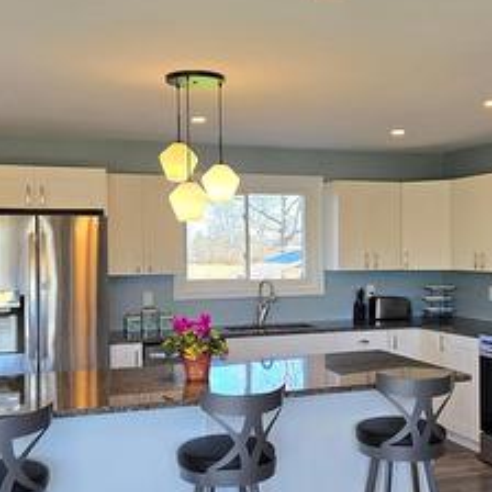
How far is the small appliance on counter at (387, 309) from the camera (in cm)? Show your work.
Edges: (368, 309), (412, 309)
Real size ≈ 38.8 cm
Size in the image = 412 - 368 = 44 px
Focal length ≈ 720 px
Distance from the camera = focal length * real size / size in the image = 720 * 38.8 / 44 = 634.9 cm
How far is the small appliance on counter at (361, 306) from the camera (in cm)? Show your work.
Edges: (359, 286), (359, 326)
Real size ≈ 35.6 cm
Size in the image = 326 - 286 = 40 px
Distance from the camera = focal length * real size / size in the image = 720 * 35.6 / 40 = 640.8 cm
